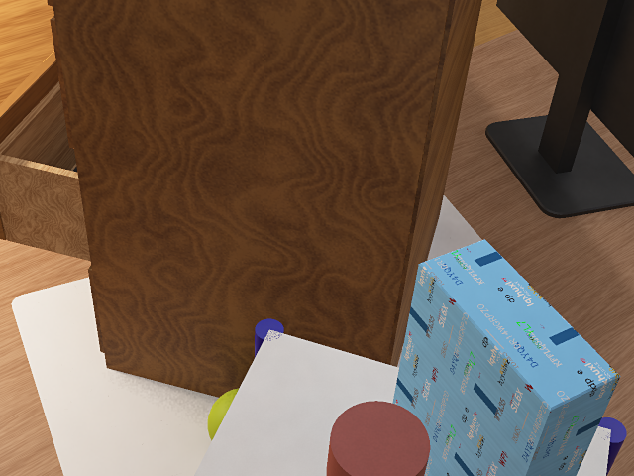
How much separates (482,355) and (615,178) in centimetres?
96.6

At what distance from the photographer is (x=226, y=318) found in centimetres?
87.8

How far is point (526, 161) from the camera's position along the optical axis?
129.4 centimetres

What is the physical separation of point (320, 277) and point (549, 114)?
60.3 cm

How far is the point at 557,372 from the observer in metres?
0.369

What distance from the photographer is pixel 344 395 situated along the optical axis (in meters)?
0.570

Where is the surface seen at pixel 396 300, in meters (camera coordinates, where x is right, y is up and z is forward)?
(0.071, -0.056, 0.799)

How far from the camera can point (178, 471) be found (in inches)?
35.23

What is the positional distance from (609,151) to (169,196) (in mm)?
779

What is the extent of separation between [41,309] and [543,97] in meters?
0.843

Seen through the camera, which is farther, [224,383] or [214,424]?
[224,383]

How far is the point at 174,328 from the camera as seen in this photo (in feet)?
2.983

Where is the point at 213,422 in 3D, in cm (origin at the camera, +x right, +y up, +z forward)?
(-10.0, -17.9, 88.1)

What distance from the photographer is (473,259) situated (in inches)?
16.41

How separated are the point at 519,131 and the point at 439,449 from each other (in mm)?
968

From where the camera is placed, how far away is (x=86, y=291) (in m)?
1.067

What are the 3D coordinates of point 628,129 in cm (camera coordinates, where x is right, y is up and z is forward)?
(39.7, 13.8, 114.0)

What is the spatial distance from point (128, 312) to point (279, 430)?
0.404m

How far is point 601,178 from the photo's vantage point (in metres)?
1.274
